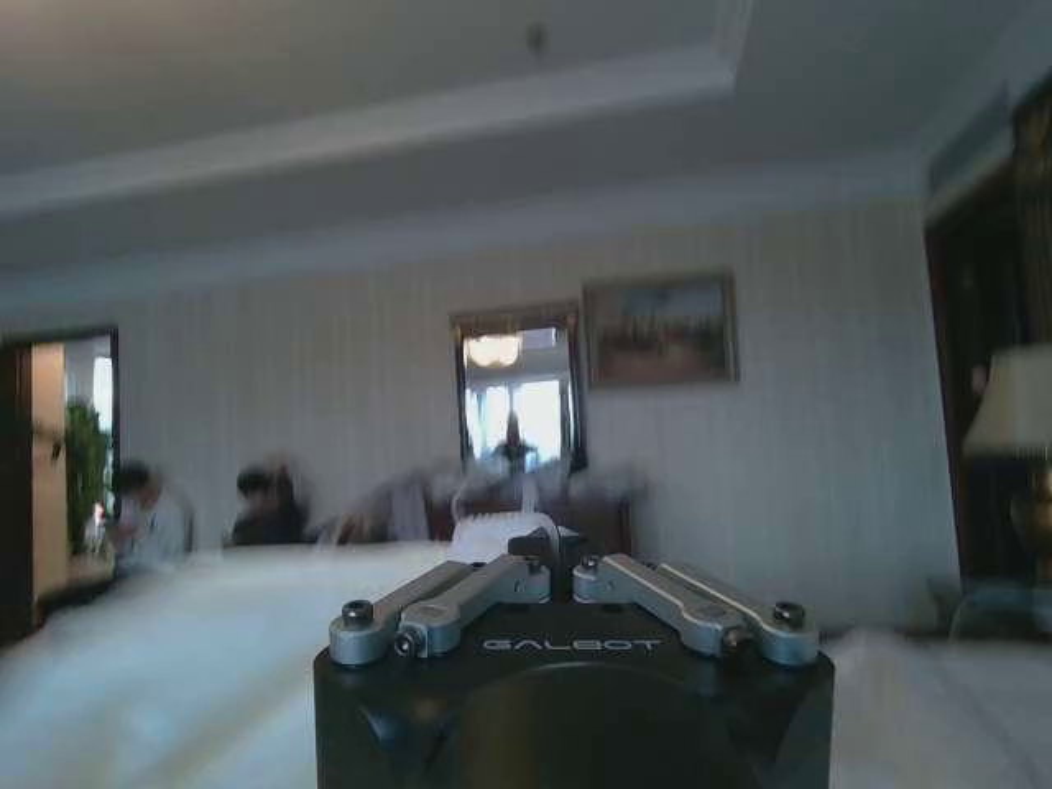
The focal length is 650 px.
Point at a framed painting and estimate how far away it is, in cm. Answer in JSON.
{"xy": [659, 331], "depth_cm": 350.6}
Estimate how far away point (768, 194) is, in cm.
342.2
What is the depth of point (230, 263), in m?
4.131
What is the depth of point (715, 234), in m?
3.471
